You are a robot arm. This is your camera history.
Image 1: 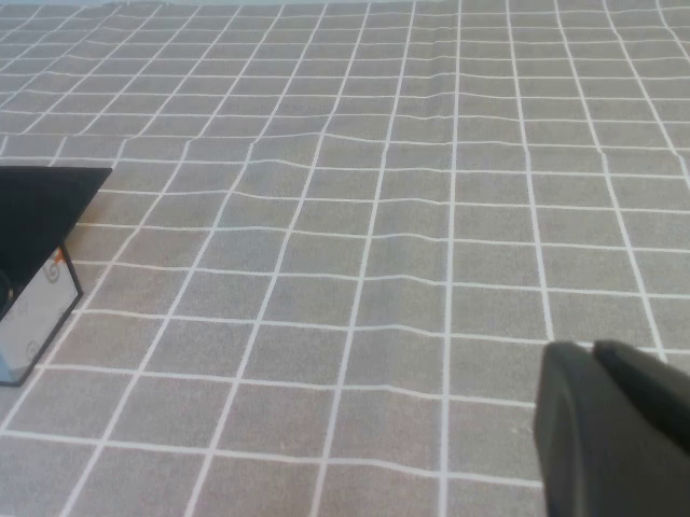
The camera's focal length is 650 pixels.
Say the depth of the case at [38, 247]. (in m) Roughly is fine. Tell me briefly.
About 0.33 m from the camera.
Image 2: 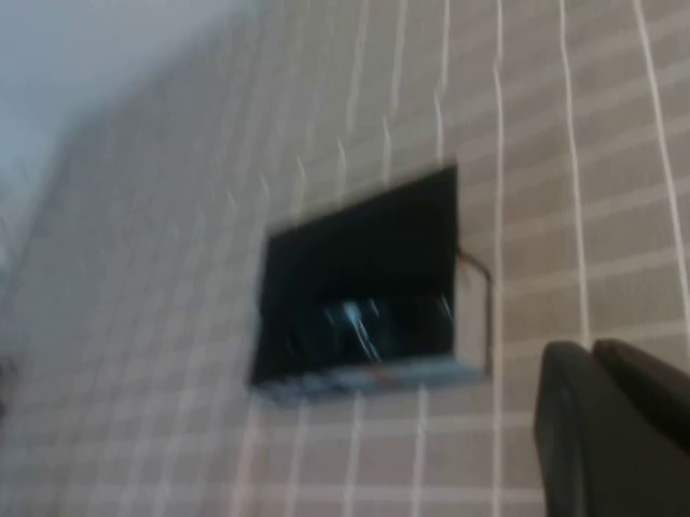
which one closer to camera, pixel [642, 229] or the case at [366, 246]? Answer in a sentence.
Pixel [642, 229] is closer.
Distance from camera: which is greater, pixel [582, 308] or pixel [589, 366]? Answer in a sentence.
That would be pixel [582, 308].
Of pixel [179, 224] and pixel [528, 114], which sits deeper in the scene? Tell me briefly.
pixel [179, 224]
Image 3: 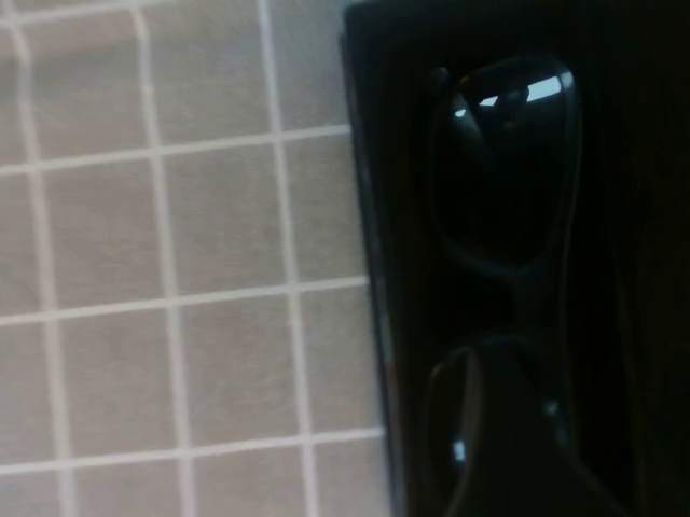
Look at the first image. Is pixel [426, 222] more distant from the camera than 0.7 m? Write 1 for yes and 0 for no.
0
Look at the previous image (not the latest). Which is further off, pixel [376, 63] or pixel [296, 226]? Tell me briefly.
Farther: pixel [376, 63]
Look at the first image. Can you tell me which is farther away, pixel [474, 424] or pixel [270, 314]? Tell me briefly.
Pixel [270, 314], I'd say.
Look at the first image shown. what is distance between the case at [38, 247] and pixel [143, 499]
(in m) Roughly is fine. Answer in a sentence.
The distance is about 0.14 m.
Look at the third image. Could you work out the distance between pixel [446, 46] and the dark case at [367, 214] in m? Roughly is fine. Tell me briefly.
About 0.05 m apart.
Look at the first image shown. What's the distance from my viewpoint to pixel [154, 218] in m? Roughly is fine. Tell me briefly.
Approximately 0.41 m.
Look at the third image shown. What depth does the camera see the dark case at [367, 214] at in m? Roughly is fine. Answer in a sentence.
I'd estimate 0.20 m.
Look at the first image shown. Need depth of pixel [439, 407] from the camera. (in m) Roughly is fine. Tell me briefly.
Looks like 0.28 m.
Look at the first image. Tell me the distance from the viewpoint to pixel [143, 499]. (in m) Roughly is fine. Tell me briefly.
0.26 m.
